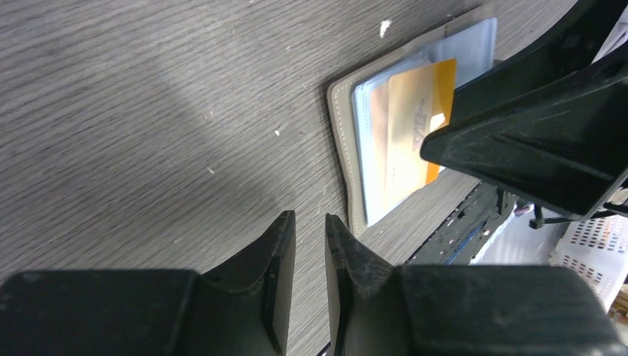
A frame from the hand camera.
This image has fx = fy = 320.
**Is the gold card at [421, 87] less than 6 centimeters from where the fingers end?**
nope

